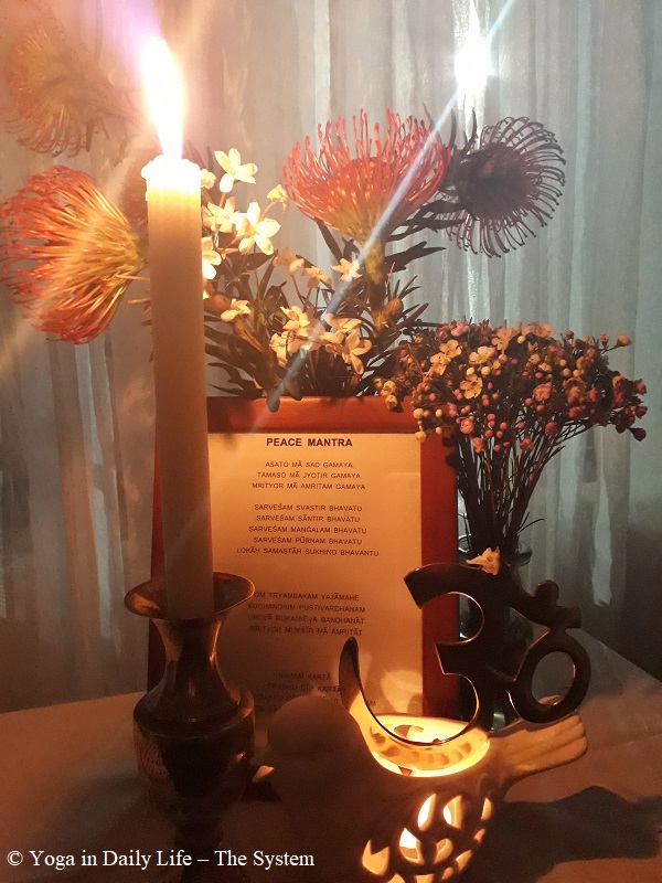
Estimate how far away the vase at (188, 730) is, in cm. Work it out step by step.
Endpoints: (215, 574), (215, 882)
Actual span ≈ 14.6 cm
Apparent span = 882 − 574 = 308 px
Focal length ≈ 690 px
Depth = focal length × actual span / apparent span = 690 × 14.6 / 308 = 32.7 cm
